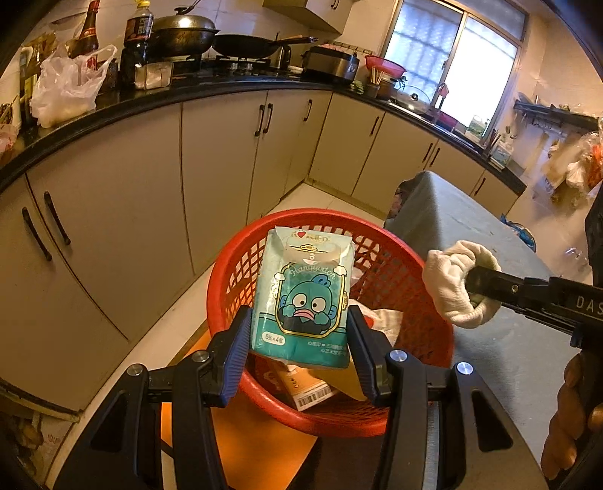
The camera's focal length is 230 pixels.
Prompt: Give the depth of the surface at (423,250) relative to the camera.
[a] 304 millimeters
[b] 141 millimeters
Response: a

Prompt: Give the depth of the surface at (366,135) relative to the camera.
[a] 1288 millimeters
[b] 775 millimeters
Response: a

Prompt: Give the depth of the surface at (403,198) relative to the camera.
[a] 187 millimeters
[b] 334 millimeters
[c] 595 millimeters
[d] 1061 millimeters
Response: c

Prompt: Give the depth of the surface at (365,198) relative to the camera.
[a] 623 millimeters
[b] 985 millimeters
[c] 1557 millimeters
Response: c

Prompt: Give the depth of the surface at (287,253) relative to the camera.
[a] 59 millimeters
[b] 180 millimeters
[c] 86 millimeters
[d] 124 millimeters
Response: d

